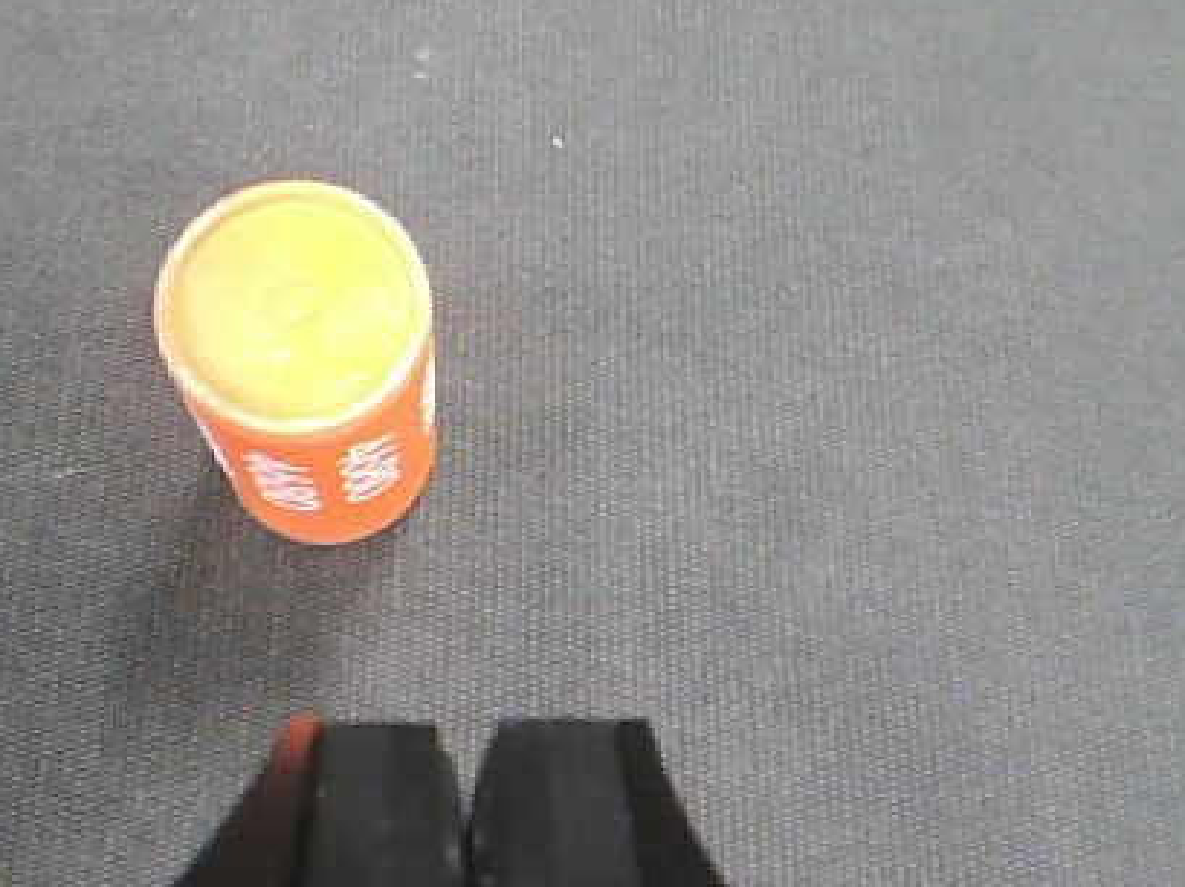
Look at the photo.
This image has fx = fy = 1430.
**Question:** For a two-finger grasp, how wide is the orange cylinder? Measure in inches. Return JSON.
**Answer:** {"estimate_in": 1.7}

